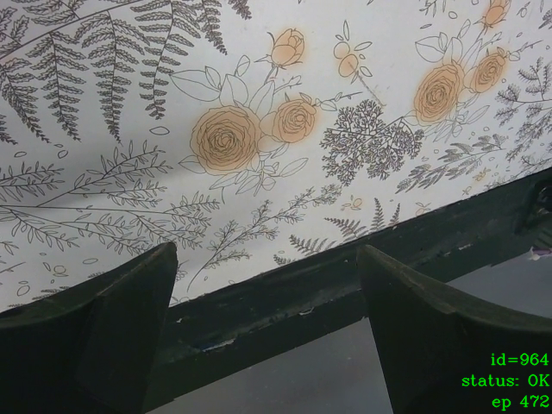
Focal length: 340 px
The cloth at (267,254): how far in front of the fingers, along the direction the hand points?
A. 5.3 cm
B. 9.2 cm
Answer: A.
